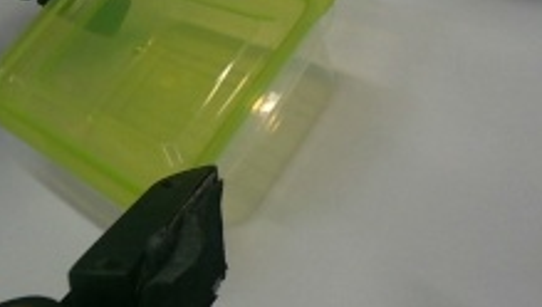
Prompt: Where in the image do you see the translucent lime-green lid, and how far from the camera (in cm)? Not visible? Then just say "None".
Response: 159,48, 24.2 cm

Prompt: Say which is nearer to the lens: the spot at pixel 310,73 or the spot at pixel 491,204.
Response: the spot at pixel 491,204

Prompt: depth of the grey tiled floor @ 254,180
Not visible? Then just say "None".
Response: None

